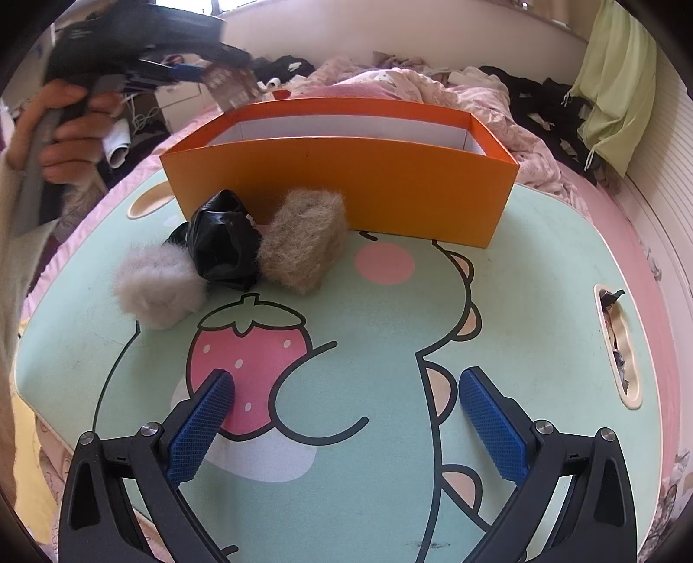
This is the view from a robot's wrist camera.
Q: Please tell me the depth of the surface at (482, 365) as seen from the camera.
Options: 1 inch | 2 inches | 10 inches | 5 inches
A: 5 inches
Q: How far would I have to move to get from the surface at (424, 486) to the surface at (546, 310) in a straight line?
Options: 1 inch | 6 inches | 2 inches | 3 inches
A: 6 inches
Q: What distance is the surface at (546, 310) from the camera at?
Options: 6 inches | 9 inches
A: 6 inches
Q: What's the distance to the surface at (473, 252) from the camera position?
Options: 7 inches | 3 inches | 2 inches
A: 7 inches
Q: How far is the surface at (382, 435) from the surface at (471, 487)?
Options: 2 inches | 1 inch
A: 2 inches
